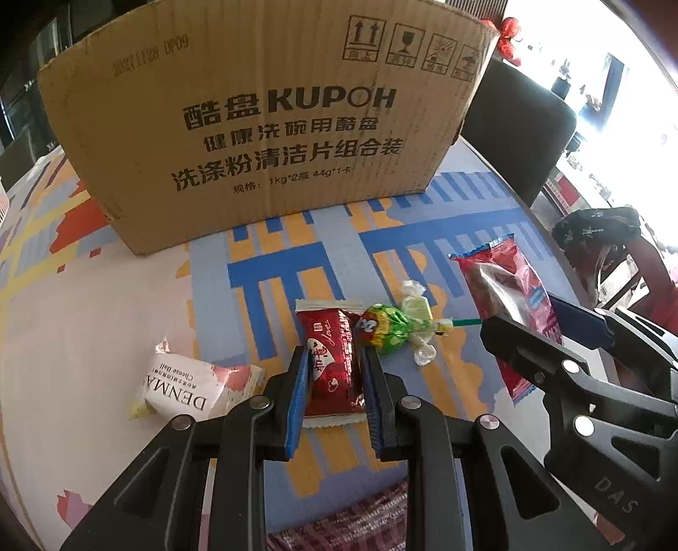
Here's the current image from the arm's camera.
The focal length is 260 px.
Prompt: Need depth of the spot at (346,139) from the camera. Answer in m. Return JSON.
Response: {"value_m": 0.126}

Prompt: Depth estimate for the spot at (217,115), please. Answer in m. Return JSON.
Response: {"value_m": 0.087}

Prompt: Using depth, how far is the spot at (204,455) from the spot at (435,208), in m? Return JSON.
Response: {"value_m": 0.215}

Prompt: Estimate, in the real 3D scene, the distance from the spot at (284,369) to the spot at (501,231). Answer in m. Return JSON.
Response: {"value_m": 0.207}

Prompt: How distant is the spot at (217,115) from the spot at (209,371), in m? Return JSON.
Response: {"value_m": 0.114}

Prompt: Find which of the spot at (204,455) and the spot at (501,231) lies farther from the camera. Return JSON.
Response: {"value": "spot at (501,231)"}

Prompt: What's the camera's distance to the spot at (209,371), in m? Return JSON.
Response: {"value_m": 0.102}

